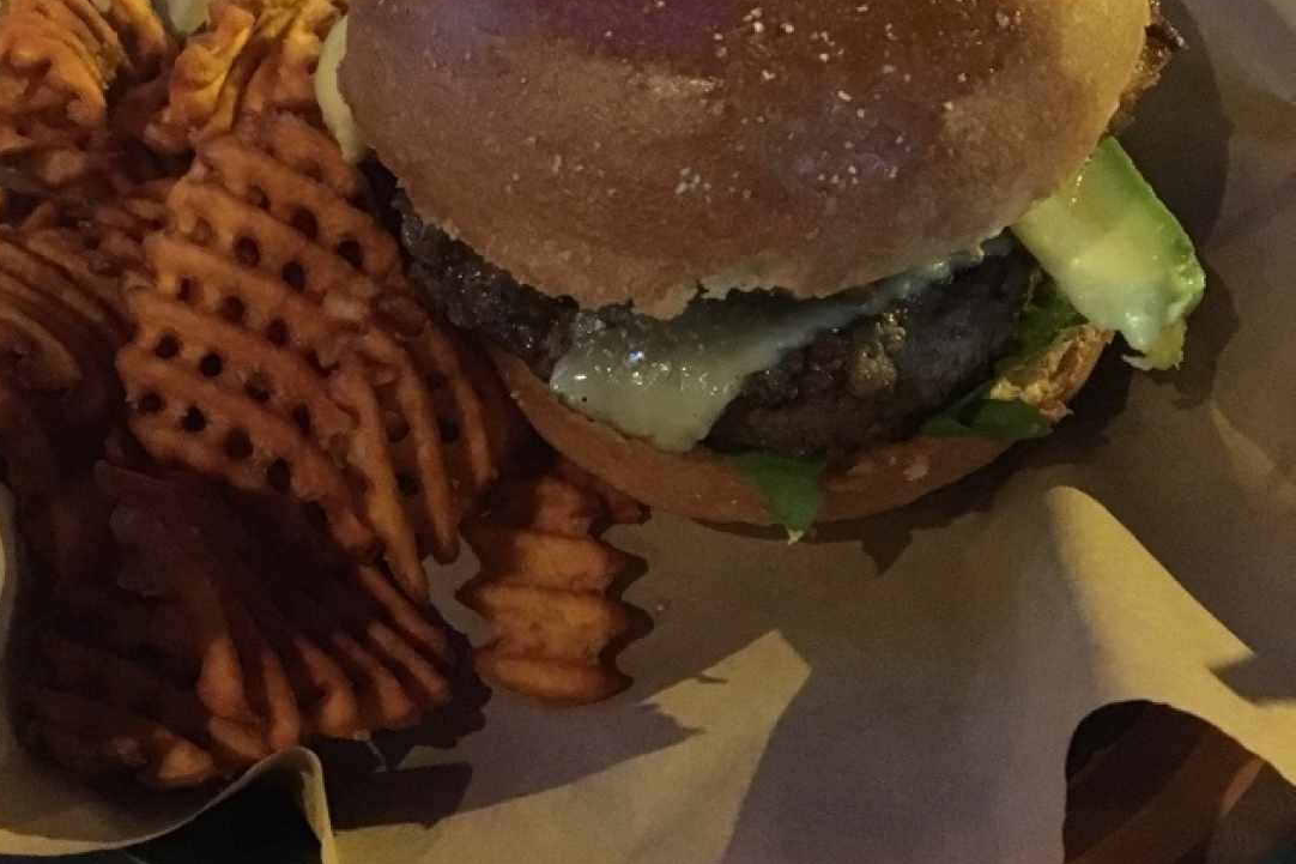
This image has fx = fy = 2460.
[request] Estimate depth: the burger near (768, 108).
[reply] Roughly 331 mm from the viewpoint.
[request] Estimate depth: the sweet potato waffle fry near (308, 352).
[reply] Roughly 379 mm from the viewpoint.
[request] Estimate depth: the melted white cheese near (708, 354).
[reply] Roughly 360 mm from the viewpoint.
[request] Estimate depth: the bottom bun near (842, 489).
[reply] Roughly 373 mm from the viewpoint.
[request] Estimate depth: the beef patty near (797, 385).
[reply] Roughly 359 mm from the viewpoint.
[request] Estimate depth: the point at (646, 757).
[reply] Roughly 366 mm from the viewpoint.
